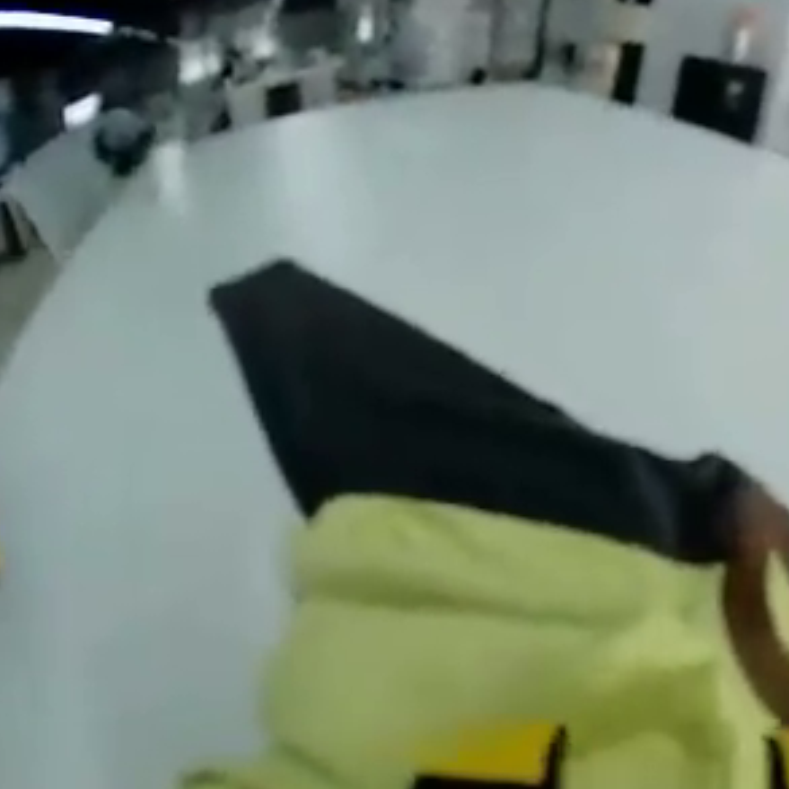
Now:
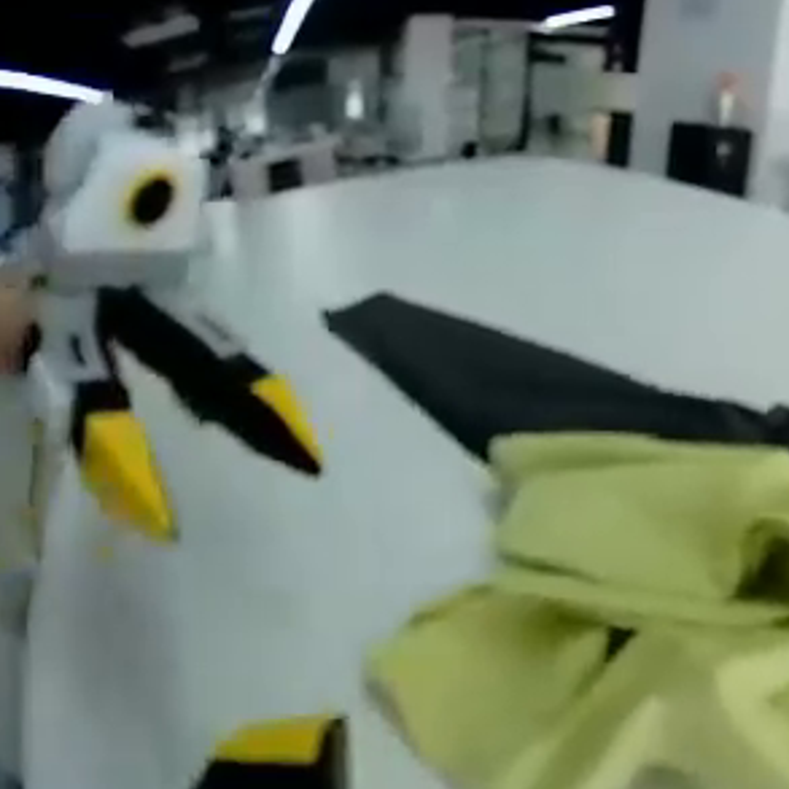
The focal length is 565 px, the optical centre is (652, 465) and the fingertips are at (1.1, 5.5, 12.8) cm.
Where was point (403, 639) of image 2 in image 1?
out of view
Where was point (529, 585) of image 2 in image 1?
out of view
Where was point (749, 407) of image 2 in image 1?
[667, 456]
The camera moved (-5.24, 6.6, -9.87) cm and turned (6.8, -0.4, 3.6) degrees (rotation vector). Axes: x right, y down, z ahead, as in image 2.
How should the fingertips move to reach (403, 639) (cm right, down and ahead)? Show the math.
In image 1: out of view, so can't triangulate
Estimated depth ≈ 20.3 cm
Right of the camera ≈ -10.0 cm
Down from the camera ≈ 6.9 cm
From the fingertips = (right, down, depth) - fingertips = (-10.0, 6.9, 20.3) - (1.1, 5.5, 12.8) = (-11.1, 1.4, 7.5) cm
Between the fingers? no
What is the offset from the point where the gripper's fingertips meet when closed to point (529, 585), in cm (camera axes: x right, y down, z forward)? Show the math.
In image 1: out of view, so can't triangulate
Estimated depth ≈ 20.3 cm
Right of the camera ≈ -4.6 cm
Down from the camera ≈ 4.5 cm
From the fingertips = (right, down, depth) - fingertips = (-4.6, 4.5, 20.3) - (1.1, 5.5, 12.8) = (-5.7, -1.0, 7.5) cm
Between the fingers? no
